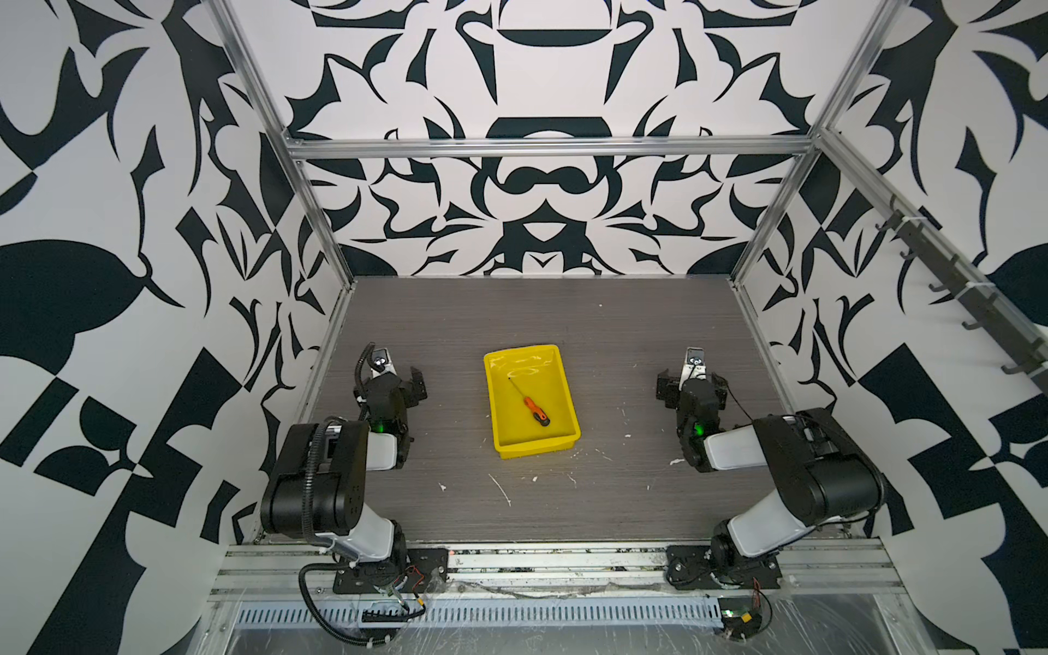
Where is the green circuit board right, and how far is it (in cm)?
(740, 619), 71.3 cm
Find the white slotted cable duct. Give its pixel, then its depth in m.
(667, 612), 0.716 m
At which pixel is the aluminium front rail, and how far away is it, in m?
(861, 569), 0.765 m
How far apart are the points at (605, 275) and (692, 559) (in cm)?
78.1
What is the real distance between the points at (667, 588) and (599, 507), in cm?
17.2
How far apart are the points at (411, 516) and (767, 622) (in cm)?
66.0
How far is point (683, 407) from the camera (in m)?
0.771
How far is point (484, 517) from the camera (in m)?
0.824
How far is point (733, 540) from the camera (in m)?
0.650
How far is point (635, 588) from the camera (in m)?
0.737
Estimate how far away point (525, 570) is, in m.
0.764
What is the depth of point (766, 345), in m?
1.141
